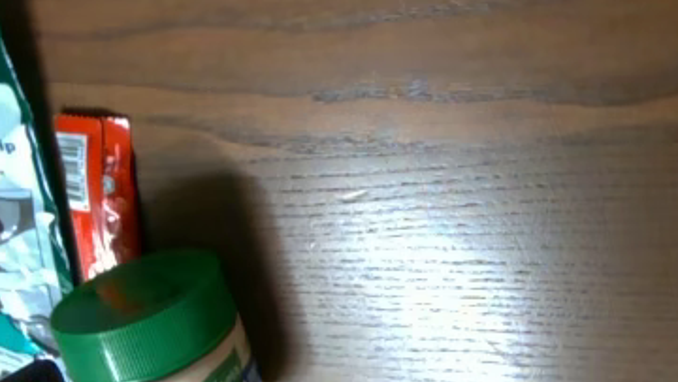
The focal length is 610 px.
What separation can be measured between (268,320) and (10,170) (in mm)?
127

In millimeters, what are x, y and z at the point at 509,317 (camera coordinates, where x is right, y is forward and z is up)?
(66, 235, -49)

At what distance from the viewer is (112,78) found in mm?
246

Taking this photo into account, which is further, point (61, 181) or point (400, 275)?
point (61, 181)

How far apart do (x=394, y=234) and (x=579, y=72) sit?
0.089 m

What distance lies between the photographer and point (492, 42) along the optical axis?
198 millimetres

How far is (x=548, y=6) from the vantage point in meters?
0.188

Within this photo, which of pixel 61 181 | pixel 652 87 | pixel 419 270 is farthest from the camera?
pixel 61 181

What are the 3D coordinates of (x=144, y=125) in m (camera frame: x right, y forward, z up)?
(-0.079, 0.251, 0.027)

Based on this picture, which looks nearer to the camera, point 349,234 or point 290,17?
point 290,17

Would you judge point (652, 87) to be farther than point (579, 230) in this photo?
No

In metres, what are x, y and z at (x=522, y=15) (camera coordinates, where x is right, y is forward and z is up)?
(0.059, 0.192, 0.056)

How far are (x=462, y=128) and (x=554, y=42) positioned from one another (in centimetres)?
4.2

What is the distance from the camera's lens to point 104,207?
26.3 centimetres

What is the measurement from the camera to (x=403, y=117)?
0.217m

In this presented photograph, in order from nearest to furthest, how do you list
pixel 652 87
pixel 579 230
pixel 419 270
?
1. pixel 652 87
2. pixel 579 230
3. pixel 419 270

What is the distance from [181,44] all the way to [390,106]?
0.273 ft

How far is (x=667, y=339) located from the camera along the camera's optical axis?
219 mm

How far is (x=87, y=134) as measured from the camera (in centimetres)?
25.7

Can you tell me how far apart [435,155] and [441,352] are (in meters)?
0.086

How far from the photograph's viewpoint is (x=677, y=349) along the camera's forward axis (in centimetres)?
21.9

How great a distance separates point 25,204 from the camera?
0.269 meters

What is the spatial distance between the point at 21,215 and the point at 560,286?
0.744 ft
